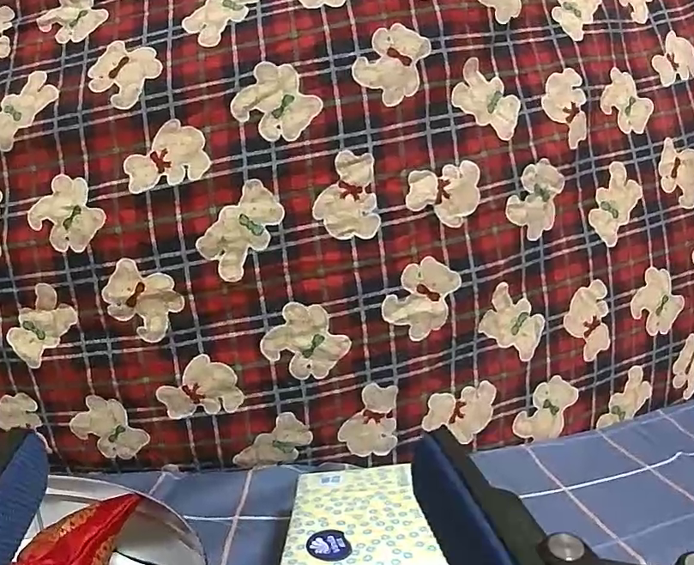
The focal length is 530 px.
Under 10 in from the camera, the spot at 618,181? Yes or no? no
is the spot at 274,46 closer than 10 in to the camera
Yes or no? no
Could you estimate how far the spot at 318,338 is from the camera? 18.1 in
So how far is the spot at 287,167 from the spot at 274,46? 4.3 in
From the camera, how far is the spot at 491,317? 19.3 in
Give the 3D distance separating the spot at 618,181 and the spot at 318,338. 14.0 in
